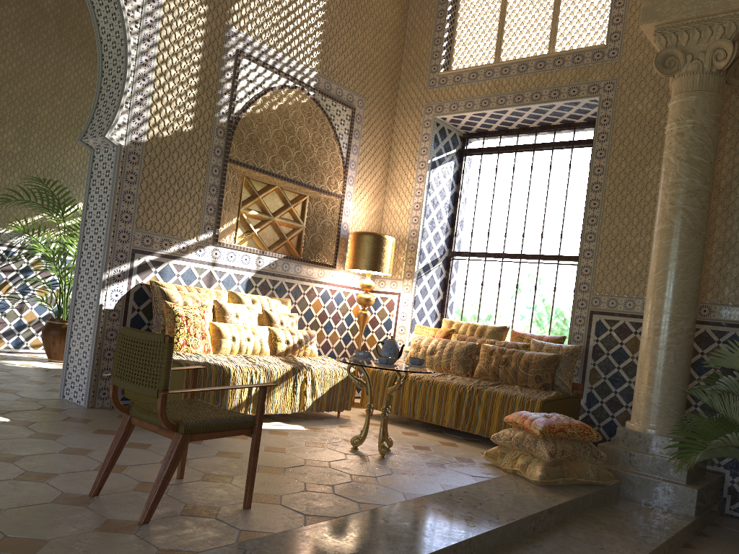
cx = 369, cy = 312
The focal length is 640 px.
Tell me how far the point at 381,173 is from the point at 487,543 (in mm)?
7686

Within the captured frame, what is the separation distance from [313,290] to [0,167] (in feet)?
19.8

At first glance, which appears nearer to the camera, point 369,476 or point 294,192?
point 369,476

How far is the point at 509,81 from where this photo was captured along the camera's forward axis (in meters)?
9.98

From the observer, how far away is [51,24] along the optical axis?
1159 centimetres

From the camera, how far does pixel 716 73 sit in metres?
7.36

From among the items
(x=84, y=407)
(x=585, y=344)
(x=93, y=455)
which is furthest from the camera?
(x=585, y=344)

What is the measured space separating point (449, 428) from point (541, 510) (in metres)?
3.81

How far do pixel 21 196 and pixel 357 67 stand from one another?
6.05m

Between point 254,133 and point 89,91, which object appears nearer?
point 254,133

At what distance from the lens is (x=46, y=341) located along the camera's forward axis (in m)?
11.0

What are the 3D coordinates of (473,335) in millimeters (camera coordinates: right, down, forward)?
(1569, 339, 9680)

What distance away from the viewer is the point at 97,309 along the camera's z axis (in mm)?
7474

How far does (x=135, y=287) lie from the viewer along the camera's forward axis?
7.82 meters

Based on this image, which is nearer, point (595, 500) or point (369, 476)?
point (369, 476)

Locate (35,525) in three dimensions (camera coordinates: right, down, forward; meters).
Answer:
(-2.00, 1.27, 3.82)

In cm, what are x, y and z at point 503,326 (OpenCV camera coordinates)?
(200, 21, 956)

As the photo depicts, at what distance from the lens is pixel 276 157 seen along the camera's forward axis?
30.7 ft

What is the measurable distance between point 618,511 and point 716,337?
2.77 meters

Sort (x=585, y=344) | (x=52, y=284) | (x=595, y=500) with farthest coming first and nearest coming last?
1. (x=52, y=284)
2. (x=585, y=344)
3. (x=595, y=500)

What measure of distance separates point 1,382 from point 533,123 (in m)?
8.87

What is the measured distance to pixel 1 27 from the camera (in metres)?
11.0

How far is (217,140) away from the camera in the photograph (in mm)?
8535
